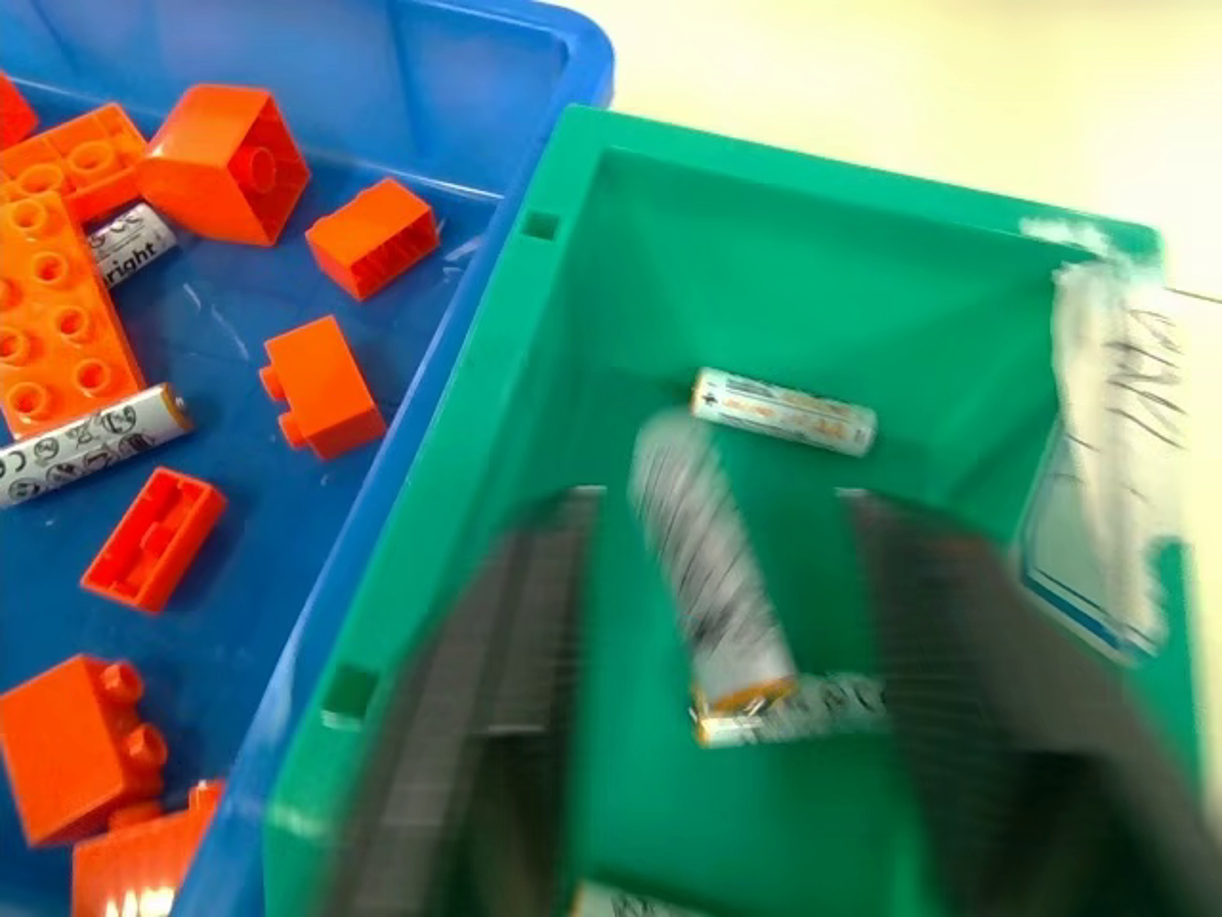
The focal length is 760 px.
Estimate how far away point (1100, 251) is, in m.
0.138
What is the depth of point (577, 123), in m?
0.149
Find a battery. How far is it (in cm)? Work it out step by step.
Position in the image: (728, 400)
Opposite edges: (693, 390), (873, 434)
Size in pixels = √((873 - 693)² + (434 - 390)²) = 185 px
Real size ≈ 4.7 cm
Distance = focal length · real size / size in pixels = 760 · 4.7 / 185 = 19.3 cm
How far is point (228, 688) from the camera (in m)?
0.172
